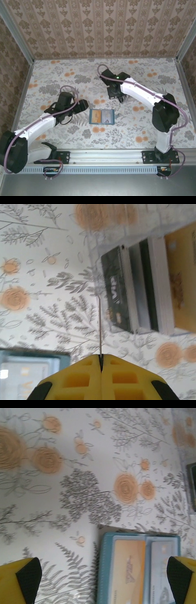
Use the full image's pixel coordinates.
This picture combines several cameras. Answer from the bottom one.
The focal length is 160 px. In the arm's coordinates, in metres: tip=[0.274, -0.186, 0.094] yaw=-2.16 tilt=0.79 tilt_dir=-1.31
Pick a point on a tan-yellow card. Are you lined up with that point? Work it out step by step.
Tan-yellow card: at (128, 569)
Where the gripper would land, going straight down: (59, 548)
Error right in the image ≈ 0.082 m
Error up in the image ≈ -0.032 m
Image right, in the arm's axes = (cos(yaw), sin(yaw)) = (cos(-2.16), sin(-2.16)) = (-0.556, -0.831)
Image up, in the arm's axes = (-sin(yaw), cos(yaw)) = (0.831, -0.556)
Move = error right * image right + error up * image up = 0.082 * (-0.556, -0.831) + (-0.032) * (0.831, -0.556) = (-0.072, -0.050) m
Target = tip + move = (0.274, -0.186) + (-0.072, -0.050) = (0.202, -0.236) m
Length of the move = sqrt((-0.072)^2 + (-0.050)^2) = 0.088 m
Lined up (within 0.02 m)? 0.088 >= 0.02, so no
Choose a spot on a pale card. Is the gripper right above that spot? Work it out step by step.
Pale card: at (159, 571)
Where the gripper would land, going straight down: (59, 548)
Error right in the image ≈ 0.139 m
Error up in the image ≈ -0.043 m
Image right, in the arm's axes = (cos(yaw), sin(yaw)) = (cos(-2.16), sin(-2.16)) = (-0.556, -0.831)
Image up, in the arm's axes = (-sin(yaw), cos(yaw)) = (0.831, -0.556)
Move = error right * image right + error up * image up = 0.139 * (-0.556, -0.831) + (-0.043) * (0.831, -0.556) = (-0.113, -0.092) m
Target = tip + move = (0.274, -0.186) + (-0.113, -0.092) = (0.161, -0.278) m
Length of the move = sqrt((-0.113)^2 + (-0.092)^2) = 0.146 m
Lined up (within 0.02 m)? 0.146 >= 0.02, so no
